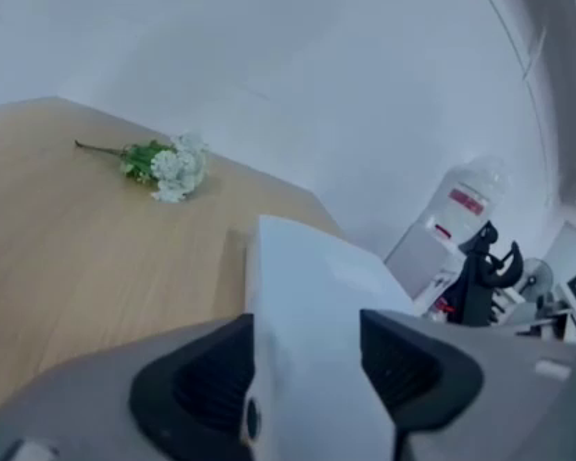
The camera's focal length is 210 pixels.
**Which object lies further away from the lens, the spot at pixel [180, 236] or the spot at pixel [338, 179]?**
the spot at pixel [338, 179]

**how far apart the spot at pixel [229, 162] and the spot at pixel [388, 201]
Round it.**
79 centimeters

**From where the camera is, is the spot at pixel [456, 53] the more distant one compared to the spot at pixel [229, 184]? (Y/N)**
Y

**Does the spot at pixel [117, 114] lie farther from the camera than the spot at pixel [388, 201]? (Y/N)**
N

**Depth estimate for the spot at pixel [229, 162], please. Round it.**
68 centimeters

